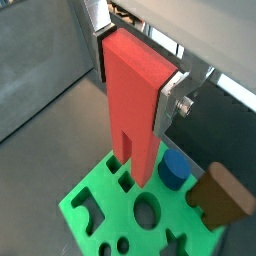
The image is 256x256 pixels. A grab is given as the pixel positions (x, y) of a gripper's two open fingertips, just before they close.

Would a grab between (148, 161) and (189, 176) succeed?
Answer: No

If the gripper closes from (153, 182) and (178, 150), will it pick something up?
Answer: Yes

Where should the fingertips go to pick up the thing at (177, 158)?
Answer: [[156, 188], [179, 150]]

